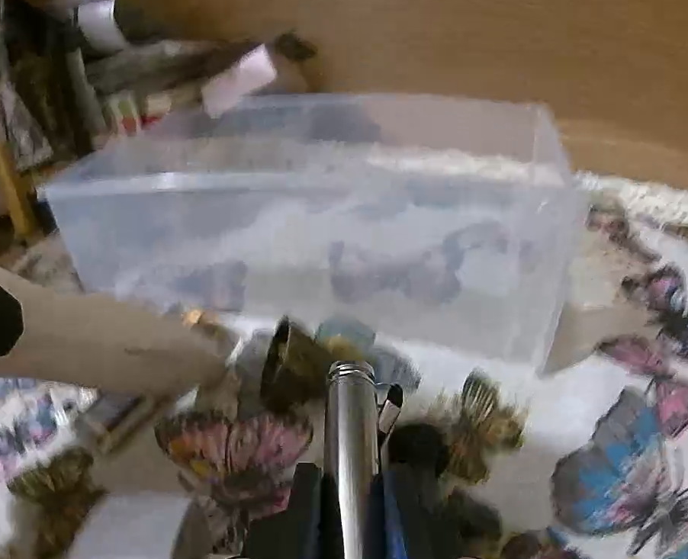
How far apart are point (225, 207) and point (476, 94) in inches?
11.62

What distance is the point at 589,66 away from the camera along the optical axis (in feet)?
1.109

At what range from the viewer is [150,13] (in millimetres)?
428

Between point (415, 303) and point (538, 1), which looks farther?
point (538, 1)

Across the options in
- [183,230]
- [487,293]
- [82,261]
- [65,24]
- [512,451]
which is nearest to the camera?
[512,451]

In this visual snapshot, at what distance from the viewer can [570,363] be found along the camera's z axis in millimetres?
180

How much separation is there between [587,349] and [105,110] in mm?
412

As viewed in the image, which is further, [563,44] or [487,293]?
[563,44]

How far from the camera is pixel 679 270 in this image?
0.235 meters

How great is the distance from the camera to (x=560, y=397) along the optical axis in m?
0.165

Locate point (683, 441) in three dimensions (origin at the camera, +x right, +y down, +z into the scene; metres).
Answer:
(0.131, 0.055, 0.139)

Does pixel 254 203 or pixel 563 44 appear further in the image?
pixel 563 44

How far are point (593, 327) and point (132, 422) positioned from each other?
0.678 ft

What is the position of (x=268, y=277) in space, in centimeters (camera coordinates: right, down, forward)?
(-3.3, -0.1, 20.3)

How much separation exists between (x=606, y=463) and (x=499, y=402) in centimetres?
4.7

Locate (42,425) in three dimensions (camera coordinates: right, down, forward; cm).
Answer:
(-13.6, 5.9, 17.2)

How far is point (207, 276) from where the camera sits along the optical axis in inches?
8.41

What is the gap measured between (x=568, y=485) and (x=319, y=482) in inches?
3.44

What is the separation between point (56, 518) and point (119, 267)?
135 millimetres

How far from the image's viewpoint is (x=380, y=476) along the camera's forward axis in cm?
11.0

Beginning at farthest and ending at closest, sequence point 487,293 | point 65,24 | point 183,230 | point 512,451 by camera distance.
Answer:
point 65,24 > point 183,230 > point 487,293 > point 512,451

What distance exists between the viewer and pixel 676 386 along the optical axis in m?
0.162

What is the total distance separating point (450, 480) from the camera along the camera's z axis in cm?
14.0
